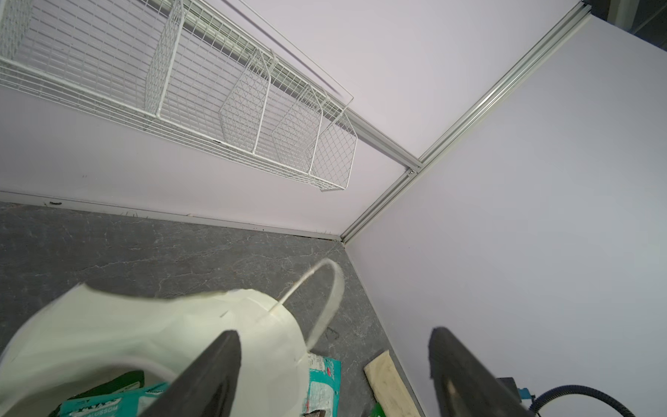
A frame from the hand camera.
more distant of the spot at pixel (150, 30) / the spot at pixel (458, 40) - The spot at pixel (458, 40).
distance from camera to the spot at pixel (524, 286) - 67 cm.
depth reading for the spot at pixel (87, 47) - 32 cm.
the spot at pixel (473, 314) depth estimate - 74 cm.
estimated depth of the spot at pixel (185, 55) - 37 cm.
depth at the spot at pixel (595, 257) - 59 cm.
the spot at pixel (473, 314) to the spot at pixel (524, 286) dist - 15 cm.
